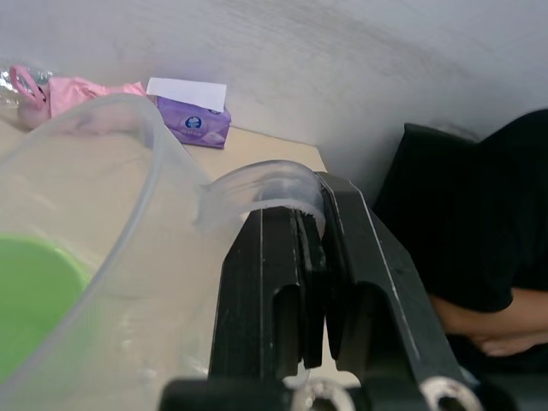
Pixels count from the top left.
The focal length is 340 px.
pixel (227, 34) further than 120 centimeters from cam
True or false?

false

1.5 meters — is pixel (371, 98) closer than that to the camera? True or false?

true

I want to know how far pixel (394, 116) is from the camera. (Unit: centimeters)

77.4

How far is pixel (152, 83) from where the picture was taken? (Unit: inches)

21.1

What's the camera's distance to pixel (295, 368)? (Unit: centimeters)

6.4

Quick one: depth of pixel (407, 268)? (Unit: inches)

2.4

